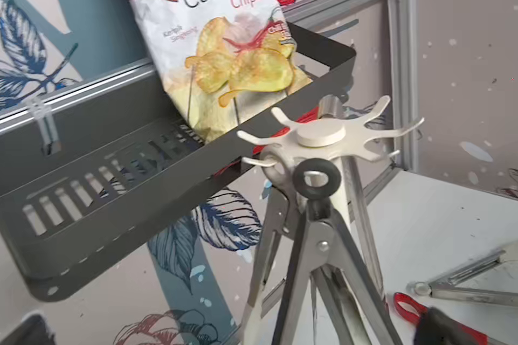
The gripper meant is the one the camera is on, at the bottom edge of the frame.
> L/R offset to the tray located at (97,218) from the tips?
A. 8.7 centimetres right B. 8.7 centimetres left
B.
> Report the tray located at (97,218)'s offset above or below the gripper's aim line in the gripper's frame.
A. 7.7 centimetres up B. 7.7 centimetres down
B.
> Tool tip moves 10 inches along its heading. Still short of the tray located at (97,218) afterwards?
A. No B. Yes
A.
